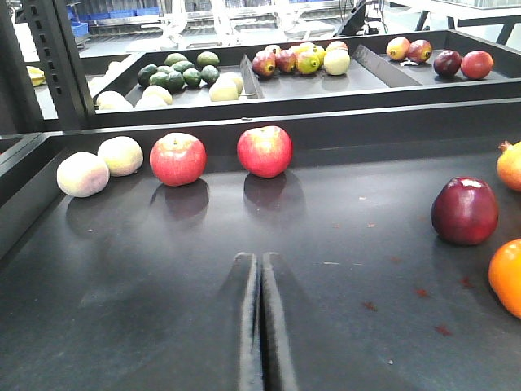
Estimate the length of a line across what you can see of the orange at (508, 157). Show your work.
Physical span ≈ 7.0 cm
Edges: (508, 142), (508, 186)
Span in the image = 186 − 142 = 44 px
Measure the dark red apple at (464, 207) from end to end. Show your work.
Physical span ≈ 8.5 cm
Edges: (464, 177), (464, 244)
Span in the image = 244 − 177 = 67 px
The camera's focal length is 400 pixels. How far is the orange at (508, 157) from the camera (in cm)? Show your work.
Distance from the camera = focal length × physical span ÷ span in the image = 400 × 7.0 ÷ 44 = 63.6 cm
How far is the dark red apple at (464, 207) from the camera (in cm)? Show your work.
Distance from the camera = focal length × physical span ÷ span in the image = 400 × 8.5 ÷ 67 = 50.7 cm
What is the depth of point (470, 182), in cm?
50.7
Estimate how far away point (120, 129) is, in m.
0.824
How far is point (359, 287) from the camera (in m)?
0.477
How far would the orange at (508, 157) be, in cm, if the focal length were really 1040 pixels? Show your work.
Distance from the camera = focal length × physical span ÷ span in the image = 1040 × 7.0 ÷ 44 = 165.5 cm
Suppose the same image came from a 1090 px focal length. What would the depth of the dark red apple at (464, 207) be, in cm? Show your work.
Distance from the camera = focal length × physical span ÷ span in the image = 1090 × 8.5 ÷ 67 = 138.3 cm
